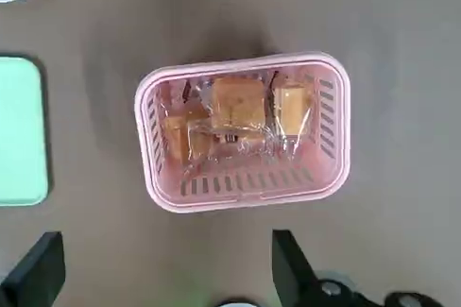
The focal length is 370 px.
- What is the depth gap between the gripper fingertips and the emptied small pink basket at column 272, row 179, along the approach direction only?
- 37.0 centimetres
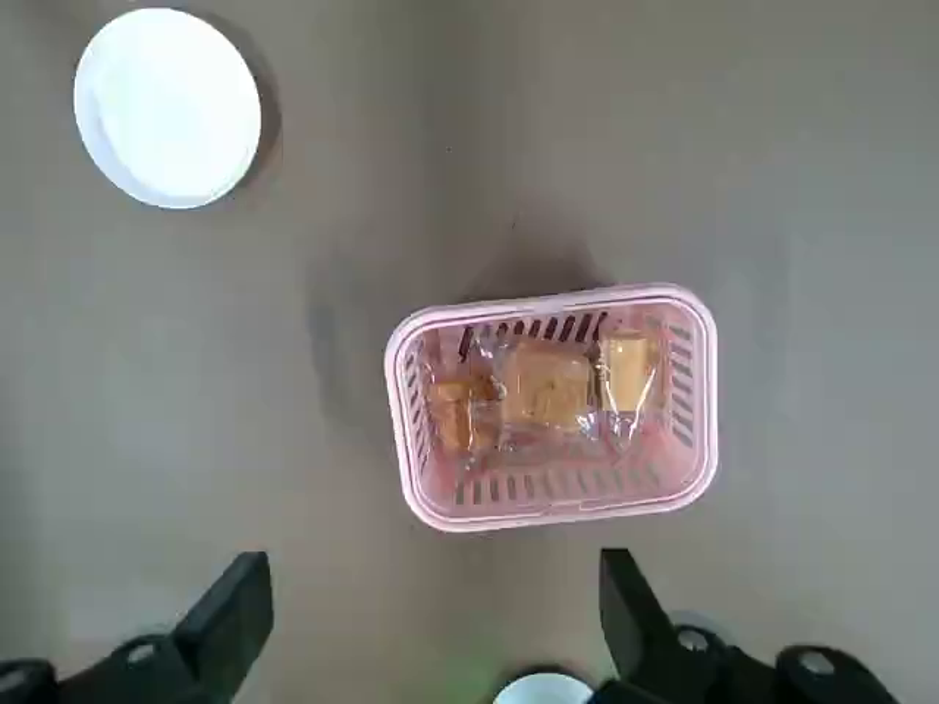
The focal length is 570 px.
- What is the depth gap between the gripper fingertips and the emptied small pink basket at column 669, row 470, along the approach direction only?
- 38.2 centimetres
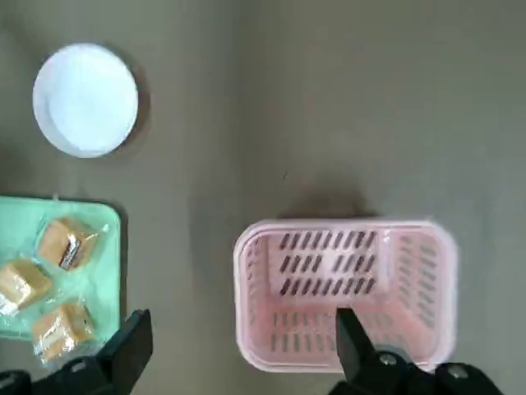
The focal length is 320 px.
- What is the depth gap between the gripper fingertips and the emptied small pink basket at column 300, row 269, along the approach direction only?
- 38.6 centimetres
